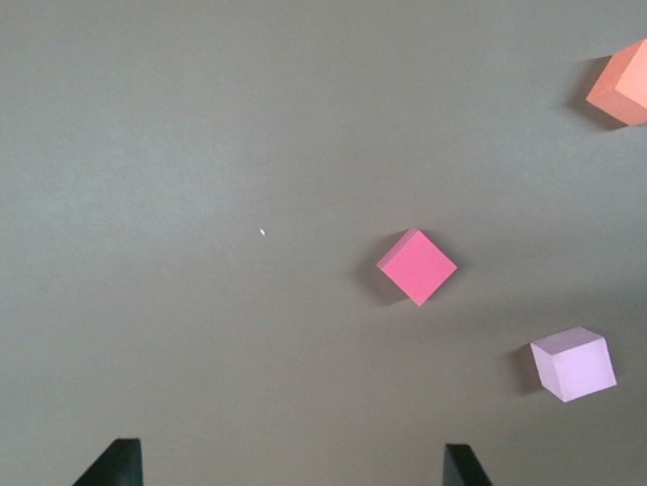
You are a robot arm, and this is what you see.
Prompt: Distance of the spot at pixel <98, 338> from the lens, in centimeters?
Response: 62.1 cm

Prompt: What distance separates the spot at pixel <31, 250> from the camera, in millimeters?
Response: 614 mm

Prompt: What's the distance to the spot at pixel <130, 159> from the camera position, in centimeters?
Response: 61.0 cm

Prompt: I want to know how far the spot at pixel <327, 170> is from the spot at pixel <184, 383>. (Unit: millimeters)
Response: 314 mm

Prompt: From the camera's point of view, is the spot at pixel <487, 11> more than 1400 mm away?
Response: no

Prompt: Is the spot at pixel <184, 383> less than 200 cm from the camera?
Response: yes

